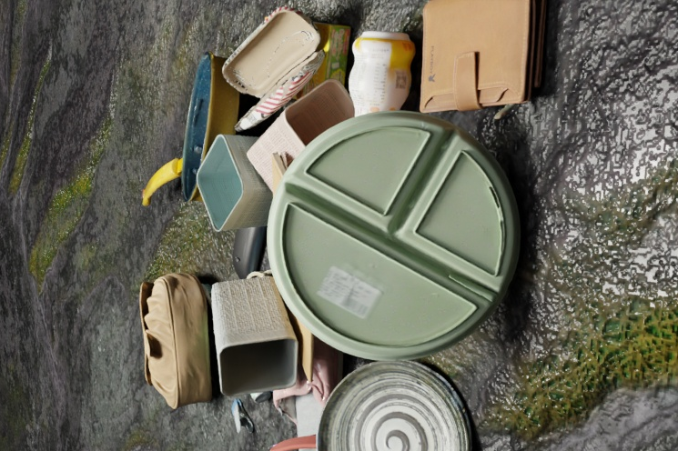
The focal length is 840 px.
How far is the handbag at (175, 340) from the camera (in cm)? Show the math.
Edge pixels: (170, 273), (180, 407)
Real size across the line of sight ≈ 20.6 cm
Size in pixels = √((180 − 170)² + (407 − 273)²) = 134 px
Depth = focal length × real size / size in pixels = 840 × 20.6 / 134 = 129.1 cm
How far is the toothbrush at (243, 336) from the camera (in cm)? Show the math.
Edge pixels: (243, 279), (256, 394)
Real size across the line of sight ≈ 16.8 cm
Size in pixels = √((256 − 243)² + (394 − 279)²) = 116 px
Depth = focal length × real size / size in pixels = 840 × 16.8 / 116 = 121.7 cm
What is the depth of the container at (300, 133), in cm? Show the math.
Edge pixels: (255, 170), (344, 88)
Real size across the line of sight ≈ 13.3 cm
Size in pixels = √((344 − 255)² + (170 − 88)²) = 121 px
Depth = focal length × real size / size in pixels = 840 × 13.3 / 121 = 92.3 cm
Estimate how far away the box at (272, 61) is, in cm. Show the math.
Edge pixels: (320, 39), (234, 129)
Real size across the line of sight ≈ 14.1 cm
Size in pixels = √((320 − 234)² + (129 − 39)²) = 124 px
Depth = focal length × real size / size in pixels = 840 × 14.1 / 124 = 95.5 cm
